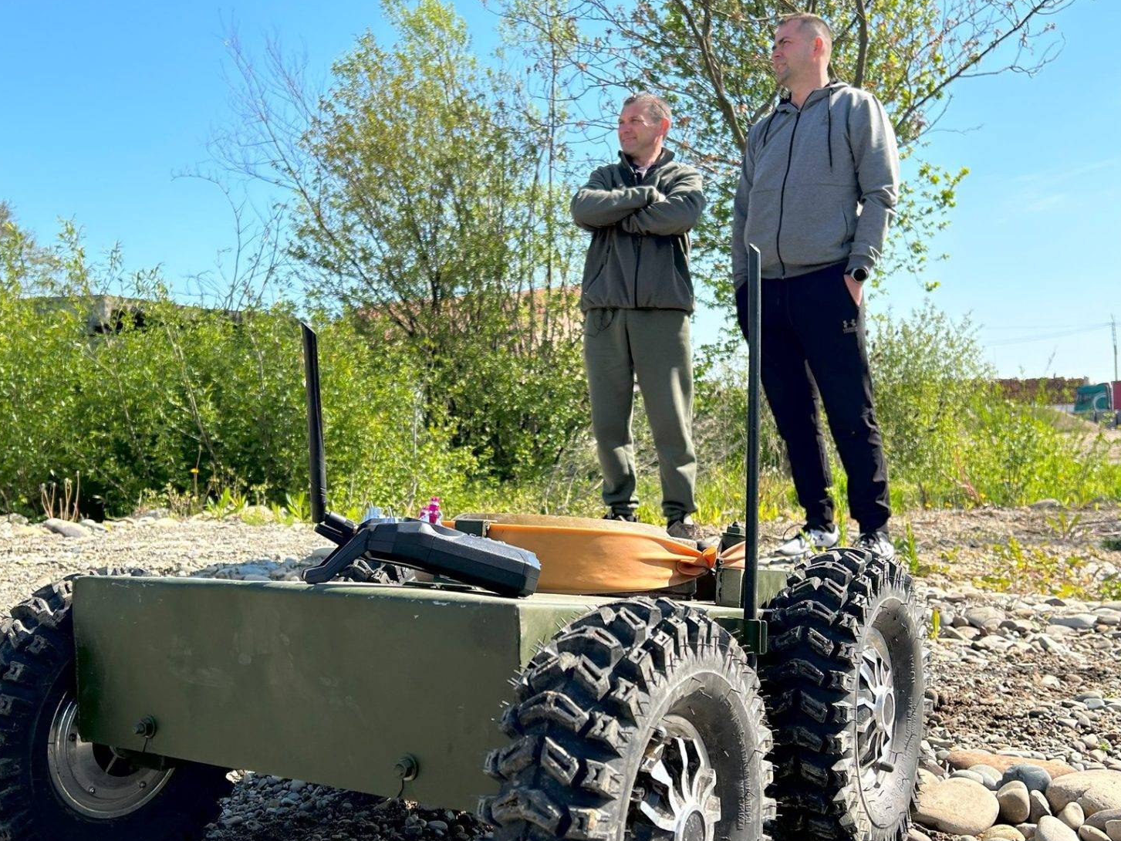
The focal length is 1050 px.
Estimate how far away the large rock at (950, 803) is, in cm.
248.8
